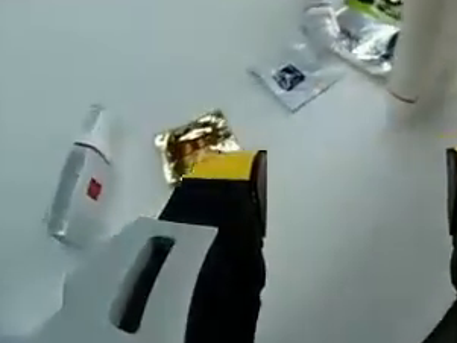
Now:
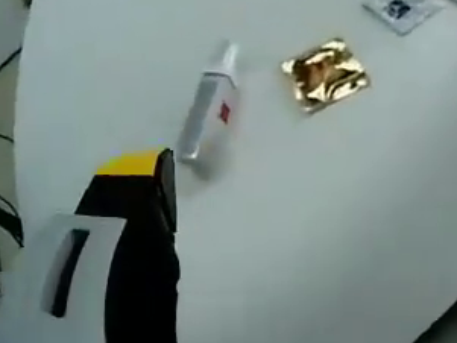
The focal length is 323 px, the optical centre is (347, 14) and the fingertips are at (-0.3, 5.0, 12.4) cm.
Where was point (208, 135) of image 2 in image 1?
[77, 212]
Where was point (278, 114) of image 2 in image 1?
[150, 194]
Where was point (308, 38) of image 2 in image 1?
[187, 109]
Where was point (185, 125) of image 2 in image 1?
[56, 198]
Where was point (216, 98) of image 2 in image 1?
[84, 173]
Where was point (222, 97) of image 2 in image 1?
[90, 173]
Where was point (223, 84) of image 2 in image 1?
[92, 157]
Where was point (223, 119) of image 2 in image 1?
[92, 195]
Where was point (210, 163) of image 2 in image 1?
[81, 239]
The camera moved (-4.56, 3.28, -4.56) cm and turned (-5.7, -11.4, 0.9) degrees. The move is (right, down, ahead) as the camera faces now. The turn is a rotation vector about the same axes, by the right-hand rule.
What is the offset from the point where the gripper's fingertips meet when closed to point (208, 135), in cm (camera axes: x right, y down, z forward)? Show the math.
Match in image 1: (77, 212)
Lens distortion: too large to triangulate
Estimated depth ≈ 22.1 cm
Right of the camera ≈ -10.8 cm
Down from the camera ≈ 9.4 cm
Offset = (right, down, depth) - fingertips = (-10.8, 9.4, 22.1) - (-0.3, 5.0, 12.4) = (-10.5, 4.4, 9.7) cm
Would the fingertips close on that exact spot? no
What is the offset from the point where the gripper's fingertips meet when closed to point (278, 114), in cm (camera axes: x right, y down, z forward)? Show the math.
Match in image 1: (150, 194)
Lens distortion: too large to triangulate
Estimated depth ≈ 25.5 cm
Right of the camera ≈ -5.7 cm
Down from the camera ≈ 8.3 cm
Offset = (right, down, depth) - fingertips = (-5.7, 8.3, 25.5) - (-0.3, 5.0, 12.4) = (-5.4, 3.3, 13.1) cm
Would the fingertips close on that exact spot? no
